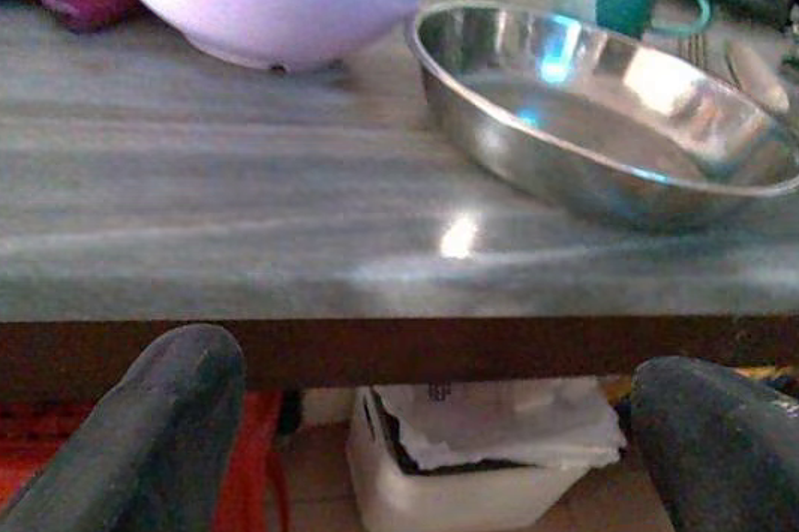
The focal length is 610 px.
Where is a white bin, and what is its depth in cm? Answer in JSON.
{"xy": [406, 508], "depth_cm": 79.9}
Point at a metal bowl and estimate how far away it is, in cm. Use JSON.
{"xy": [595, 122], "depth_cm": 28.1}
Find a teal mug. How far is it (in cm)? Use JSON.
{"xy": [616, 2], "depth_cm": 33.0}
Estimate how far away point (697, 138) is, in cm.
27.5
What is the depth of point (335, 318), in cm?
17.2
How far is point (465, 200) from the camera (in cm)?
21.2
